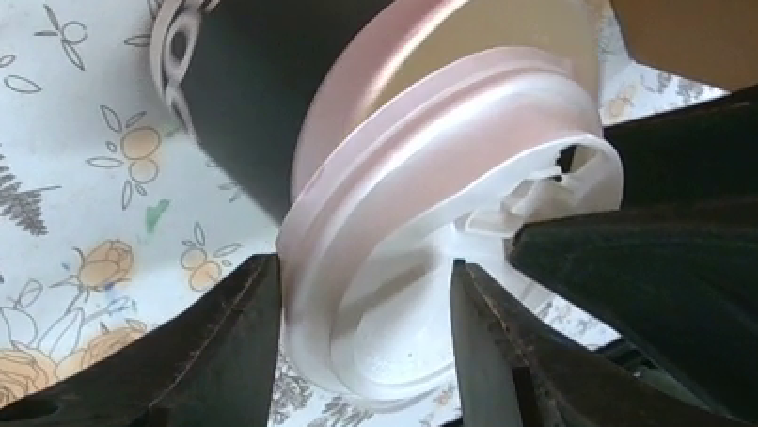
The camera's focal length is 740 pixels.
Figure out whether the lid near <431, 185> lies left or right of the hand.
right

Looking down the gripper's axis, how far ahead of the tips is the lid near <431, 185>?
5mm

